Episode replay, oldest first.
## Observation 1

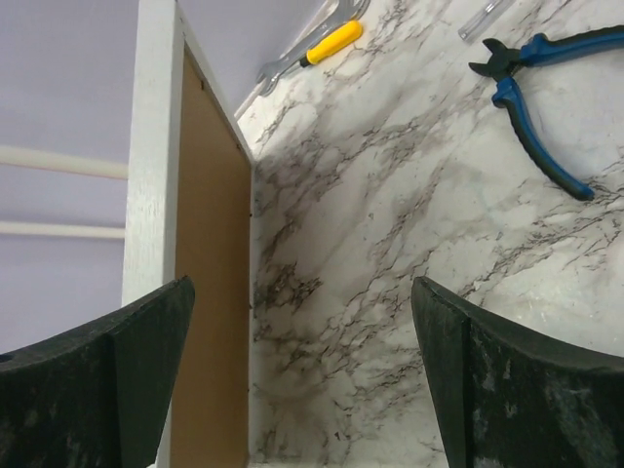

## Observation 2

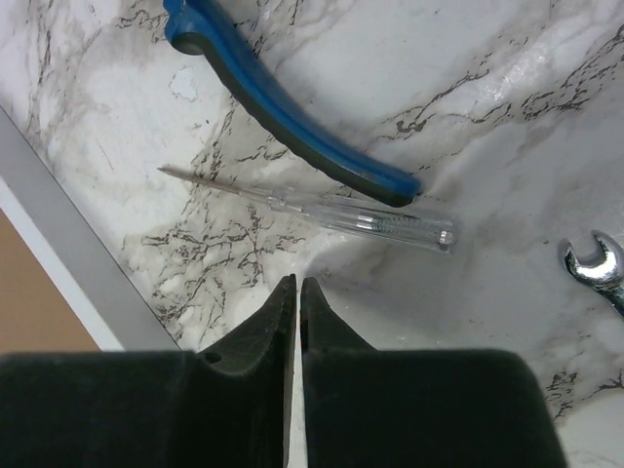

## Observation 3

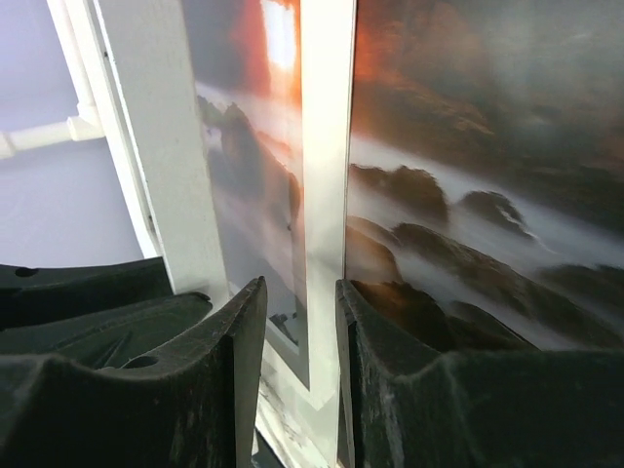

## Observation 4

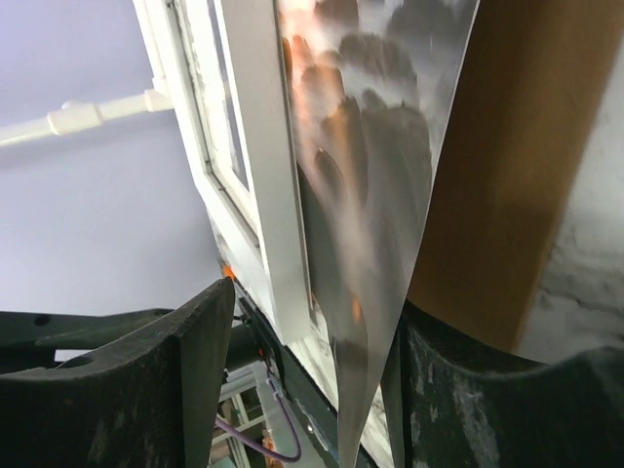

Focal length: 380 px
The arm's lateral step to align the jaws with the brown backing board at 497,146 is 5.2 cm right.
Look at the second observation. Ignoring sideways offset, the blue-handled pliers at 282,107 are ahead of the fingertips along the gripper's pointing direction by 3.2 cm.
